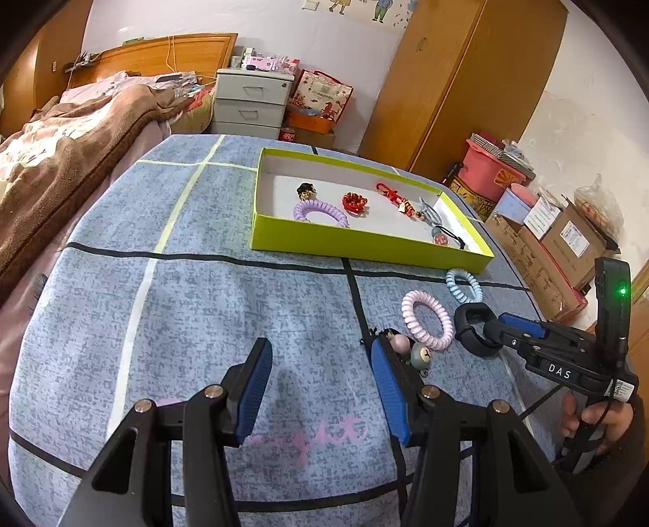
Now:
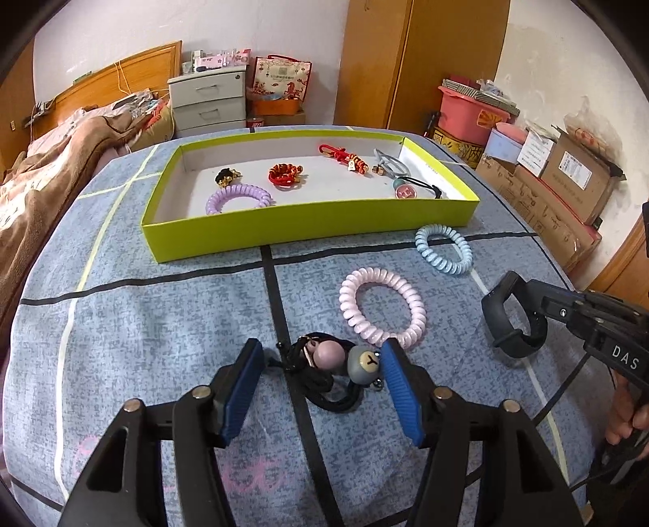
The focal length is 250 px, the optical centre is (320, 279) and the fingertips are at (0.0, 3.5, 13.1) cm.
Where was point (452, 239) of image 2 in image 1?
[469, 282]
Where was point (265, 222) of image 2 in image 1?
[347, 240]
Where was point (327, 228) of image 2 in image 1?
[388, 255]
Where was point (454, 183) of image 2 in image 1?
[475, 239]
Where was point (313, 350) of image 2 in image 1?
[391, 338]
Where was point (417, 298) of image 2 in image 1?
[449, 318]
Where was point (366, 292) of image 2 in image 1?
[416, 307]
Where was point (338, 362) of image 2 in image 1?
[407, 350]
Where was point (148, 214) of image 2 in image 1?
[256, 204]
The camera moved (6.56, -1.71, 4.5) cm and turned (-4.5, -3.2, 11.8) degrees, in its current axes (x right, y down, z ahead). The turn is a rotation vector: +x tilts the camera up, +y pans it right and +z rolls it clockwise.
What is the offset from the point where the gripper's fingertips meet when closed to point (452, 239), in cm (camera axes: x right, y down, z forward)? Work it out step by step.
Match in image 1: (469, 282)
Lens distortion: too large to triangulate
Depth ≈ 19.3 cm
Right of the camera ≈ 11.5 cm
Down from the camera ≈ -3.4 cm
From the fingertips = (right, down, depth) − fingertips = (11.5, -3.4, 19.3) − (0.0, 3.5, 13.1) = (11.5, -6.9, 6.2) cm
Between the fingers? no
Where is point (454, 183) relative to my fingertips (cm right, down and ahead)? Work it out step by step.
Match in image 1: (475, 239)
Lens distortion: too large to triangulate
Depth ≈ 21.9 cm
Right of the camera ≈ 13.9 cm
Down from the camera ≈ -9.9 cm
From the fingertips = (right, down, depth) − fingertips = (13.9, -9.9, 21.9) − (0.0, 3.5, 13.1) = (13.9, -13.4, 8.8) cm
Between the fingers? no
